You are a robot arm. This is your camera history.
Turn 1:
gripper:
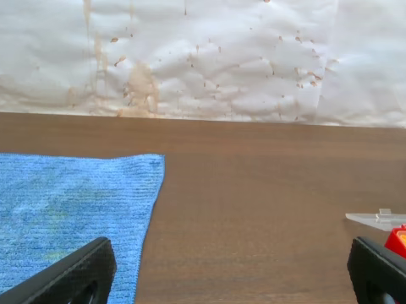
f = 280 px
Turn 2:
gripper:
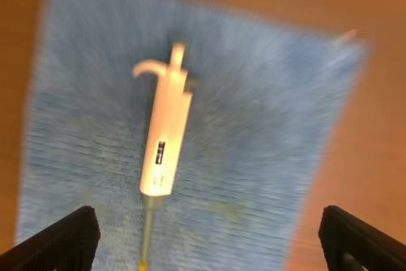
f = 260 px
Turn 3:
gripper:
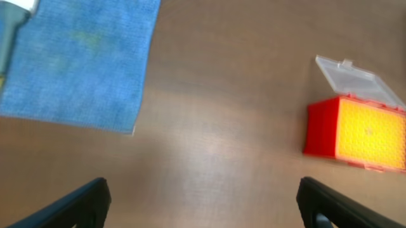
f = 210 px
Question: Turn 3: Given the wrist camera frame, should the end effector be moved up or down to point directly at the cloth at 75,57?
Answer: Up

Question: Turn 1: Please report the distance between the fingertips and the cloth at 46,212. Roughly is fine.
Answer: Roughly 32 centimetres

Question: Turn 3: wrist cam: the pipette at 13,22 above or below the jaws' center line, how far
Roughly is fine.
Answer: Up: 6 centimetres

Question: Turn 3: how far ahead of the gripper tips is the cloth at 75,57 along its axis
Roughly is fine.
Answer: Roughly 18 centimetres

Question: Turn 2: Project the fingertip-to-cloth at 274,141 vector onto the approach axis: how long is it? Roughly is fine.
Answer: Roughly 16 centimetres

